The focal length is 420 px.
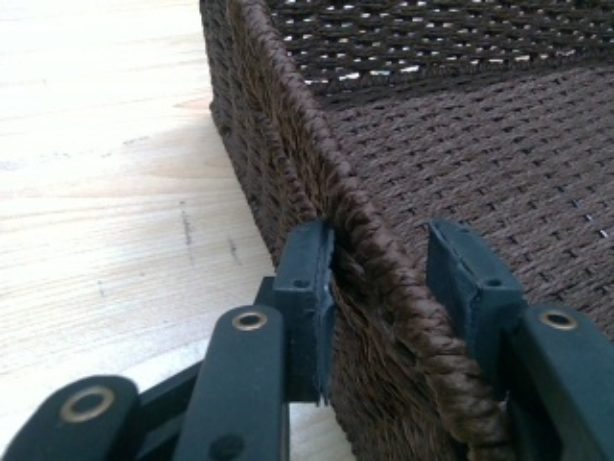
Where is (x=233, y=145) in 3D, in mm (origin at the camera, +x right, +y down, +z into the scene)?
(-40, -47, 230)

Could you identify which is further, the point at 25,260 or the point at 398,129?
the point at 398,129

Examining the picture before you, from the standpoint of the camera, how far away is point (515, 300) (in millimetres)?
71

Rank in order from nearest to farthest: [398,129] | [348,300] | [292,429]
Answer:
1. [348,300]
2. [292,429]
3. [398,129]

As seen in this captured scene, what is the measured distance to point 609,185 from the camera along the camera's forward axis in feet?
0.793

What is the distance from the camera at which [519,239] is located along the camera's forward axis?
212mm

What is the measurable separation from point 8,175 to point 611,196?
34.3 centimetres

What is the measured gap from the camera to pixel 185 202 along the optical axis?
23.3 cm

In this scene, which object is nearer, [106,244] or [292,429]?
[292,429]

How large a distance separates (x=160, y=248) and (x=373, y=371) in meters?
0.150

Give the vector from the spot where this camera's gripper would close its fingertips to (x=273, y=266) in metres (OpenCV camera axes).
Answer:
(-0.034, 0.010, 0.096)

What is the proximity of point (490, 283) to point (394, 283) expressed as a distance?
1.7 cm

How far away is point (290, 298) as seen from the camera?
0.073m

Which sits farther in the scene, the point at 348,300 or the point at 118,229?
the point at 118,229

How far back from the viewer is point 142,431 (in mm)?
63

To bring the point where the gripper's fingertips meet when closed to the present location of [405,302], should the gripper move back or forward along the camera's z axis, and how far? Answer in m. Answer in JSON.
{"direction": "back", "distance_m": 0.038}

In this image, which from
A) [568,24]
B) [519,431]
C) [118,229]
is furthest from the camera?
[568,24]

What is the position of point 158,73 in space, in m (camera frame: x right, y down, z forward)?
(-0.102, -0.108, 0.295)

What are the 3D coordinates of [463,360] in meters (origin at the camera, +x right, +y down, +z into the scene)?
(0.026, 0.022, 0.068)

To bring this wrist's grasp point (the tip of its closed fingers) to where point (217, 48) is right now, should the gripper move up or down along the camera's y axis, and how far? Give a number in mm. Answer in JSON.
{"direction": "up", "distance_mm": 95}

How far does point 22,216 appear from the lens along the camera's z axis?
0.222m

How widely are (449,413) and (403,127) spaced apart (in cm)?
21.5

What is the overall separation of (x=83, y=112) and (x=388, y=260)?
255mm

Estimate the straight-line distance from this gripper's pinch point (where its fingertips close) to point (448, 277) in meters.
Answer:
0.030

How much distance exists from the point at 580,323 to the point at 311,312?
0.045 m

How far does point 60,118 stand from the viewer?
0.263 meters

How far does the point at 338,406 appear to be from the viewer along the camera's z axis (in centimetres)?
16.2
